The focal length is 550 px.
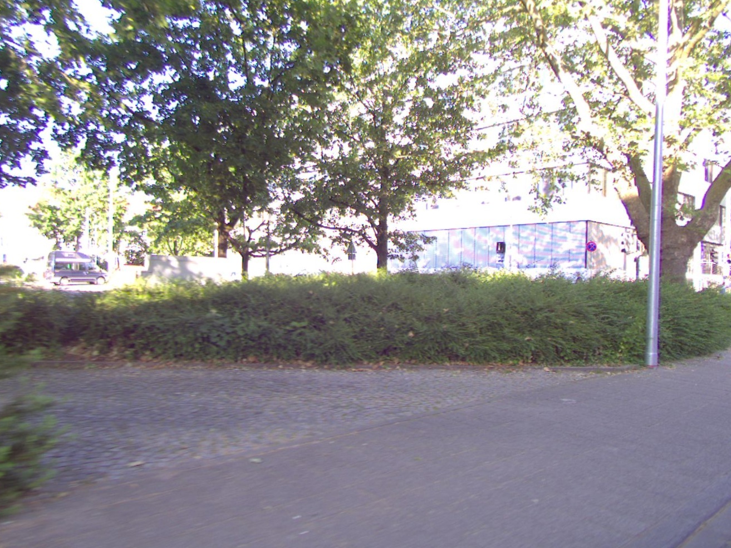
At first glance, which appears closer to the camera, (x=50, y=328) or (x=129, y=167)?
(x=50, y=328)

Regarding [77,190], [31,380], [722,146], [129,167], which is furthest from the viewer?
[77,190]

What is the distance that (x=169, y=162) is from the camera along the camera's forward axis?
2130 cm

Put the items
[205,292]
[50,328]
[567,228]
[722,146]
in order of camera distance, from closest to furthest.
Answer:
[50,328] → [205,292] → [722,146] → [567,228]

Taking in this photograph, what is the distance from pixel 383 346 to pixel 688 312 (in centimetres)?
631

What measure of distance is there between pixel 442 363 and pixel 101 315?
5548 millimetres

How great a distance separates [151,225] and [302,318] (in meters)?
28.3

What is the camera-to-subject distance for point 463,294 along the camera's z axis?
30.9 ft

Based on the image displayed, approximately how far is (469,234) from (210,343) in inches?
1497

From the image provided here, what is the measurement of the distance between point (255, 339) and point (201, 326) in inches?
35.8

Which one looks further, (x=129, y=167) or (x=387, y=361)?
(x=129, y=167)

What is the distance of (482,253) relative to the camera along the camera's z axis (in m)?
43.8

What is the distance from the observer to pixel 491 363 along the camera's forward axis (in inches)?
357

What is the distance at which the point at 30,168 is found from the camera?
14783 mm

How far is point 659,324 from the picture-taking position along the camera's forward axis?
988 centimetres

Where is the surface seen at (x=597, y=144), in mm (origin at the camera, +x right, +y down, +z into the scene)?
(5394, -2925, 13616)

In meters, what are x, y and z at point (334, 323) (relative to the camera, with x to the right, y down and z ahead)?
(-0.53, 0.80, 9.20)

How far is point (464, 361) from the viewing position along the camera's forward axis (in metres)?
9.10

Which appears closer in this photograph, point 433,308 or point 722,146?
point 433,308

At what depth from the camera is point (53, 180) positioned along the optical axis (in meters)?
75.7

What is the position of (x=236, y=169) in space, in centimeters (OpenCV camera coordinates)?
(-315, -245, 1328)

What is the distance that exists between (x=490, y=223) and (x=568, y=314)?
34350mm

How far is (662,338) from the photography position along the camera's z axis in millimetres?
10562
